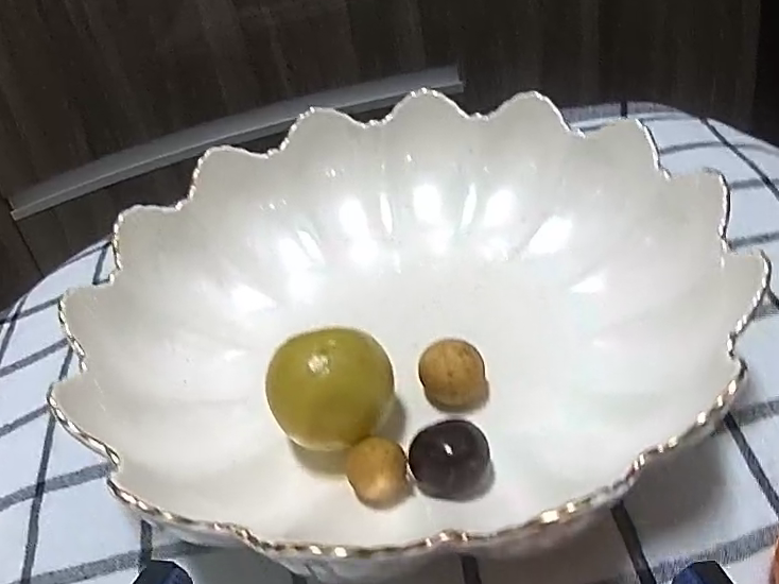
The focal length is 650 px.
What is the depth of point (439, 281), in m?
0.318
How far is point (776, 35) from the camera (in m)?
0.631
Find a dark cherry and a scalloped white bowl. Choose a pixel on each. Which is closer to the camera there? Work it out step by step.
Dark cherry: pixel (448, 456), depth ≈ 21.8 cm
Scalloped white bowl: pixel (536, 240), depth ≈ 32.2 cm
Compare the depths: 21.8 < 32.2
Closer to the camera: dark cherry
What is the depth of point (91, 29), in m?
0.551
